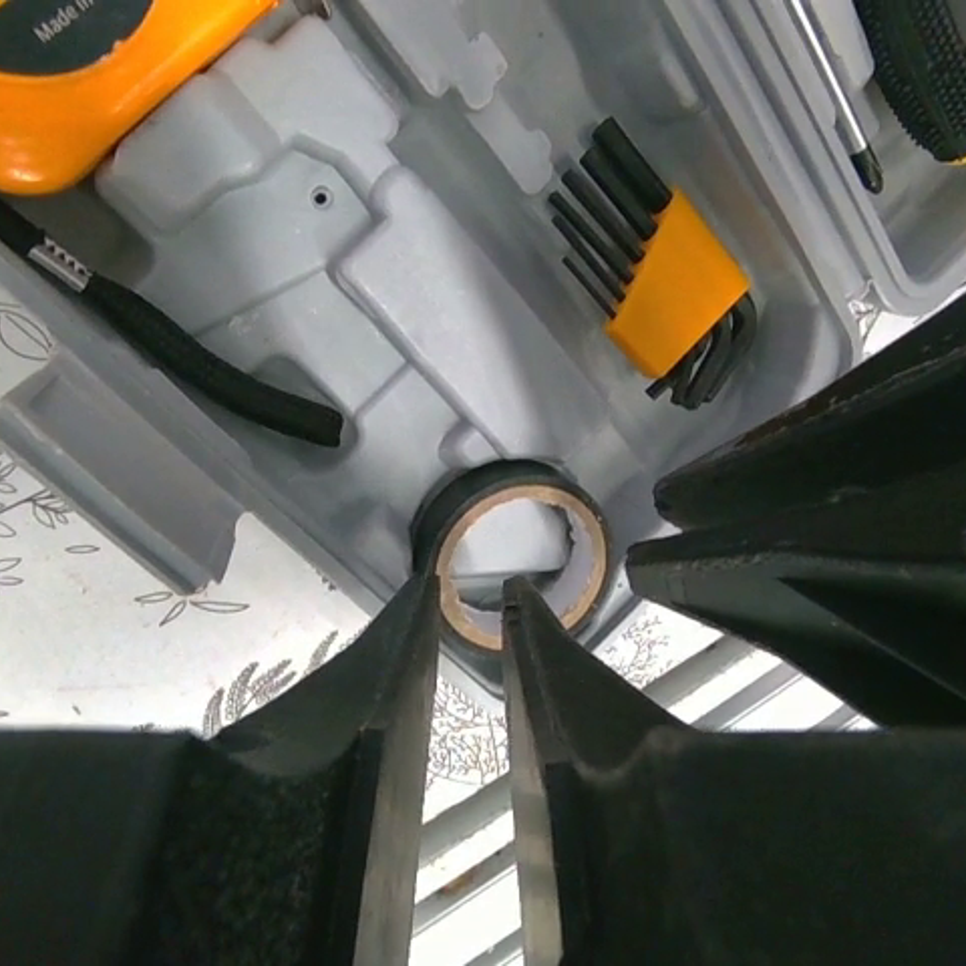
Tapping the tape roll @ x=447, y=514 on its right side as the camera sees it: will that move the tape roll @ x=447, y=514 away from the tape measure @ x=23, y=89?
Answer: no
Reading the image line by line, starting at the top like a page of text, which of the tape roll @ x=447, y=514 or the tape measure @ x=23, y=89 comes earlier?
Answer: the tape measure
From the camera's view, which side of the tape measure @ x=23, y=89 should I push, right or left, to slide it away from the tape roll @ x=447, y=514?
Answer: right
